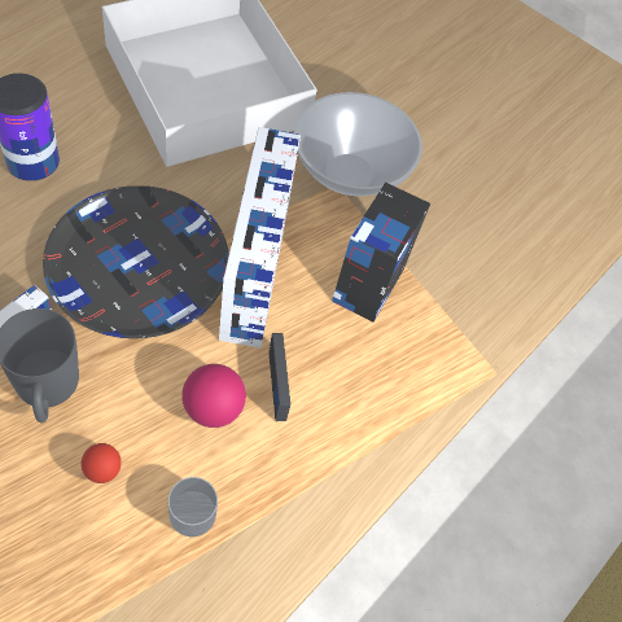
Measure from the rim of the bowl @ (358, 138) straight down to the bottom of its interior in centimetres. Around 6.3 cm
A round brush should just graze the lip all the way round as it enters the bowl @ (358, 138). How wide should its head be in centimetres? Around 15.2 cm
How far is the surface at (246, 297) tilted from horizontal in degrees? Around 90°
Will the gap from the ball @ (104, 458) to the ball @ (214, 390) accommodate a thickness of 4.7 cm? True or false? True
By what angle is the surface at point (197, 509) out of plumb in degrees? Around 90°
